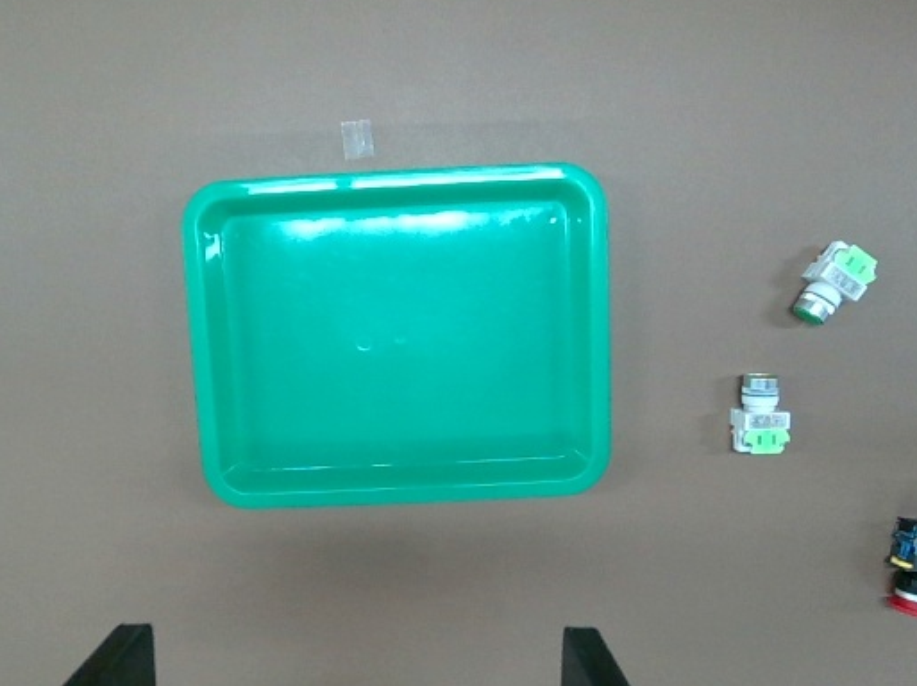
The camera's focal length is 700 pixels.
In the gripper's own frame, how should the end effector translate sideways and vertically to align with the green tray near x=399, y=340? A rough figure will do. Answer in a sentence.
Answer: Aligning the claw with the green tray near x=399, y=340 in the gripper's frame takes 1 cm right and 6 cm up.
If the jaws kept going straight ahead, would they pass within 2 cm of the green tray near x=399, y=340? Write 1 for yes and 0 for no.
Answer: 0
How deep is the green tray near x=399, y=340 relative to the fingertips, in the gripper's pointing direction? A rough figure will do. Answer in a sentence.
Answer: In the pointing direction, the distance still to close between the jaws and the green tray near x=399, y=340 is 42 cm.
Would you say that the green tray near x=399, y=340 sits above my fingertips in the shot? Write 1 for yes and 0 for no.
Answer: 1.
